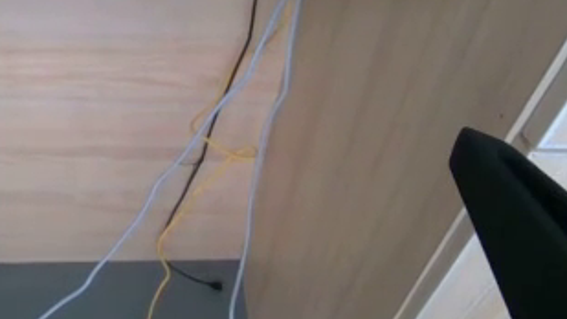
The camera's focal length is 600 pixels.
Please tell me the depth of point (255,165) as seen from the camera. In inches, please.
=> 41.4
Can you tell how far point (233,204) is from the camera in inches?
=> 44.0
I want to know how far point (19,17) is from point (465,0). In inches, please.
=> 22.8
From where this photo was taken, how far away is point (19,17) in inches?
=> 30.7
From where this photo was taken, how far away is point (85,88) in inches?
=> 34.7
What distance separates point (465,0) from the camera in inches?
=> 18.5
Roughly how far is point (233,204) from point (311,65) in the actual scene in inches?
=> 15.7
